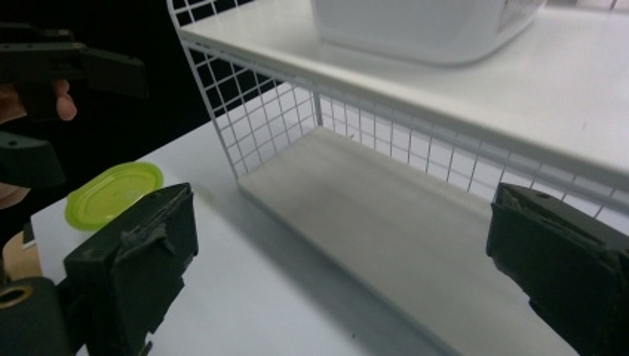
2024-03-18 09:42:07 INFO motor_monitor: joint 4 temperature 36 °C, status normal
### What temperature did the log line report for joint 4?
36 °C

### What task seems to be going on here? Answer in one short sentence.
A gripper seems to be reaching toward a white shelf rack, perhaps to pick up or place something.

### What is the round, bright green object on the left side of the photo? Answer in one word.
Plate

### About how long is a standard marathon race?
About 42 kilometres (26 miles)

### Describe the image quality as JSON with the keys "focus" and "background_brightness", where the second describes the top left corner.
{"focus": "slightly soft", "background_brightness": "very dark"}

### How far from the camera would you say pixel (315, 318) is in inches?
11.1 inches

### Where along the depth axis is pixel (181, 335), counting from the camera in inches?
11.3 inches

